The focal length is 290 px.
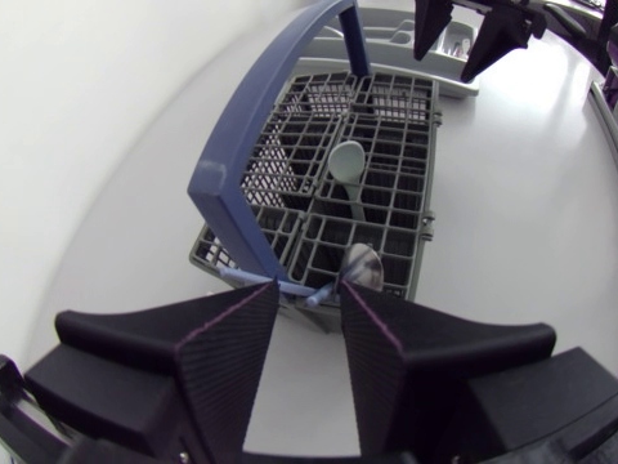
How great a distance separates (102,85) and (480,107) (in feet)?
2.245

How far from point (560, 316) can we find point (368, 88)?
296mm

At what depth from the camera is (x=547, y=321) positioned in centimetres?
20.3

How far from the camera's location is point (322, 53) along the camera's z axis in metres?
0.471

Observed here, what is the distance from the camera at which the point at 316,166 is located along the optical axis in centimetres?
20.3

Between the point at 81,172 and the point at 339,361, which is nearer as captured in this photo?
the point at 339,361

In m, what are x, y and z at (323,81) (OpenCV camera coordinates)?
(0.014, -0.147, 0.260)

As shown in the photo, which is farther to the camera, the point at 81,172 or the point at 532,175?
the point at 81,172

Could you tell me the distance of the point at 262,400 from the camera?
0.795ft

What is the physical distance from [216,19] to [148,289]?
721mm

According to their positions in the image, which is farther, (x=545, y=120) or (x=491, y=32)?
(x=545, y=120)

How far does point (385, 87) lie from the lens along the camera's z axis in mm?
235

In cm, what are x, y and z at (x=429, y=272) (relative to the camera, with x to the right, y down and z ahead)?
(11.6, 4.1, 26.5)

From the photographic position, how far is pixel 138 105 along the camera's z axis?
51.8 centimetres

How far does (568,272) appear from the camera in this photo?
8.51 inches

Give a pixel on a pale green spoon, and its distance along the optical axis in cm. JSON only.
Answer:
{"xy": [348, 164], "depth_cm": 18.0}

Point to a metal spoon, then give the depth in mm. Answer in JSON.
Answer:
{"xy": [361, 266], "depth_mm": 137}

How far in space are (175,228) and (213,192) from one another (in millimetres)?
318

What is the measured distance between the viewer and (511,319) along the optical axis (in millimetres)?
218
